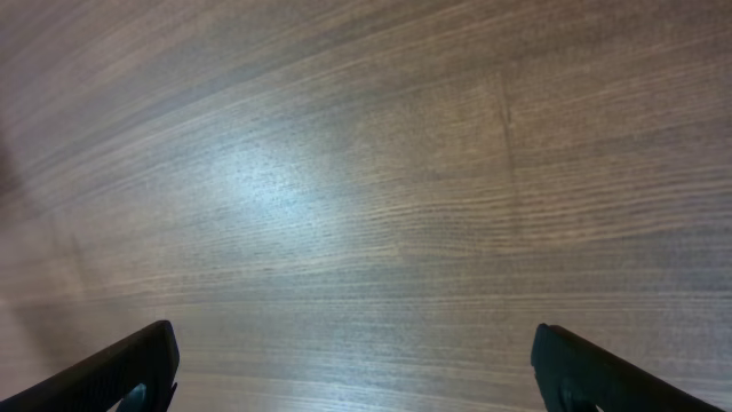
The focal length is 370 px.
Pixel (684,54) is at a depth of 17.7cm.
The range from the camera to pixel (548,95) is 20.2cm.
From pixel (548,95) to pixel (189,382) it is 36.5cm.
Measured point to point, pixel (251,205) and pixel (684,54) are 27.7cm apart.
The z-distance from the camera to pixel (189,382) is 33.4cm.
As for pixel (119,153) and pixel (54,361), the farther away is pixel (54,361).
